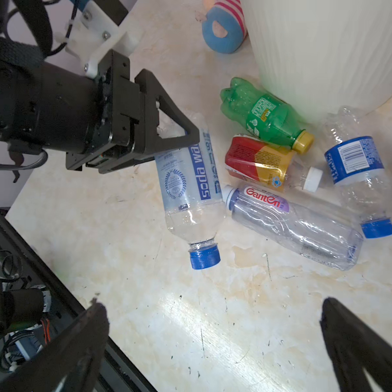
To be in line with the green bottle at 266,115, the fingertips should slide 7.8 cm right.
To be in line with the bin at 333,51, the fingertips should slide 12.0 cm right.
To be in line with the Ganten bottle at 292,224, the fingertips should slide 10.0 cm right.
